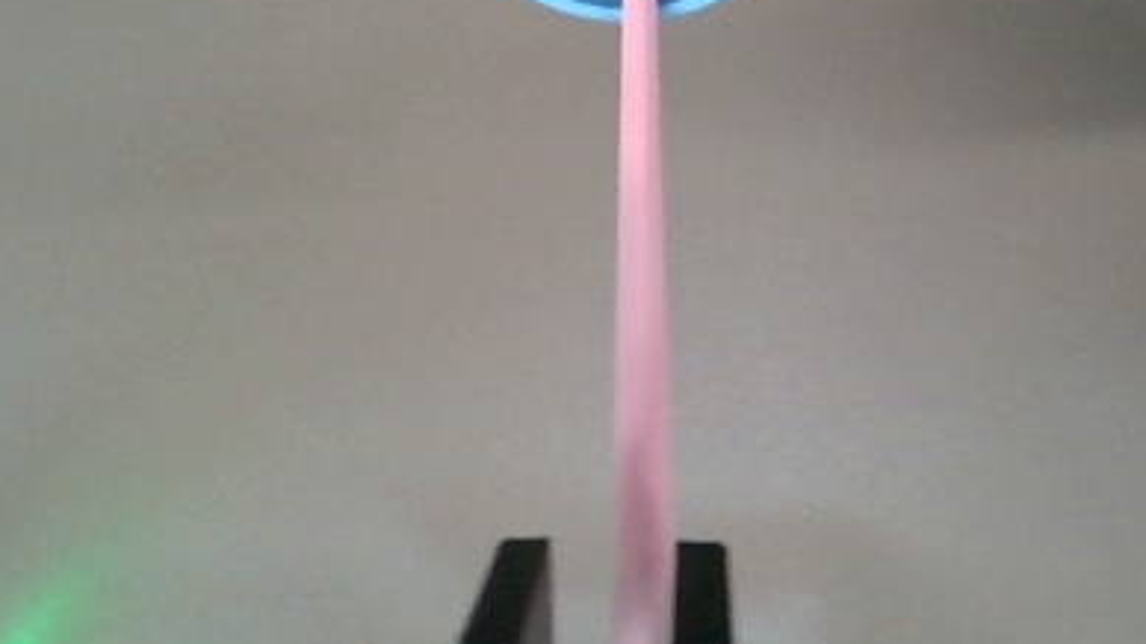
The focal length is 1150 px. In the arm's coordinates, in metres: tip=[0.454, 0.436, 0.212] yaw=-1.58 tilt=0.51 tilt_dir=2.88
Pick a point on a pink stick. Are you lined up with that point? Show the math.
Pink stick: pixel (642, 338)
Where the gripper would land: (617, 612)
Offset right in the image ≈ -0.001 m
Offset up in the image ≈ 0.021 m
Image right, in the arm's axes = (cos(yaw), sin(yaw)) = (cos(-1.58), sin(-1.58)) = (-0.009, -1.000)
Image up, in the arm's axes = (-sin(yaw), cos(yaw)) = (1.000, -0.009)
Move = offset right × image right + offset up × image up = -0.001 × (-0.009, -1.000) + 0.021 × (1.000, -0.009) = (0.021, 0.001) m
Target = tip + move = (0.454, 0.436) + (0.021, 0.001) = (0.475, 0.437) m
Length of the move = √(0.021² + 0.001²) = 0.021 m
Lined up (within 0.02 m)? 0.021 ≥ 0.02, so no
